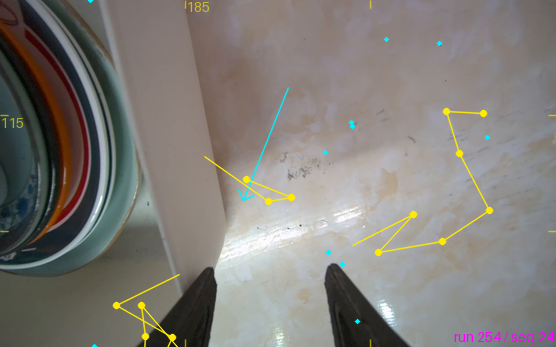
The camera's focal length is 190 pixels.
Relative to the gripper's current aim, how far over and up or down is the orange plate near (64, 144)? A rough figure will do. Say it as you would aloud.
twelve centimetres left, five centimetres up

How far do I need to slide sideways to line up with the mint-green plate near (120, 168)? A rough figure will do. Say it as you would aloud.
nine centimetres left

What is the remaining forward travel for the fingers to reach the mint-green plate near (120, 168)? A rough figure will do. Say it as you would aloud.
five centimetres

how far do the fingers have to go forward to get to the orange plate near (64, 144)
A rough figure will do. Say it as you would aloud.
four centimetres

